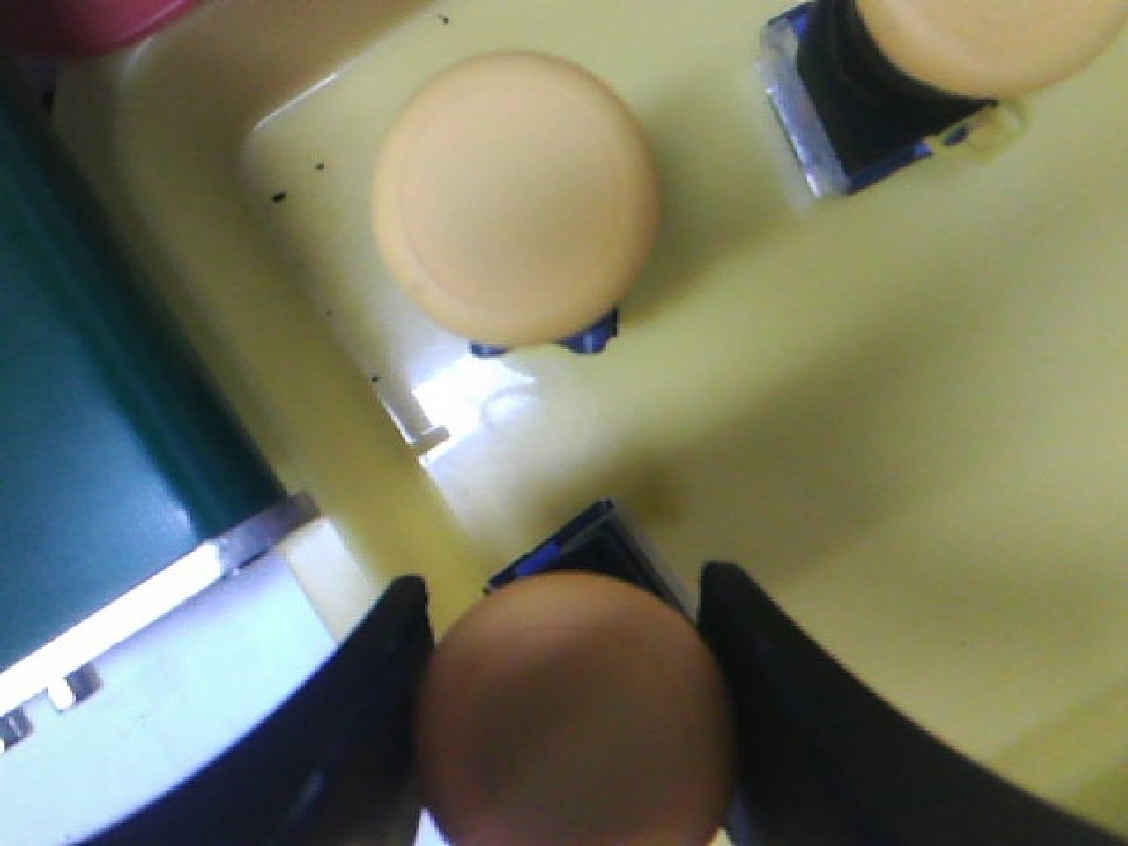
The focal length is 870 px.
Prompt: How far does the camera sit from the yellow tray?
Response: About 0.187 meters from the camera.

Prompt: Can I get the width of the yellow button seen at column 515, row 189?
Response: Probably around 0.038 meters.

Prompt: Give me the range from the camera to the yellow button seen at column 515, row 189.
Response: Estimated at 0.113 meters.

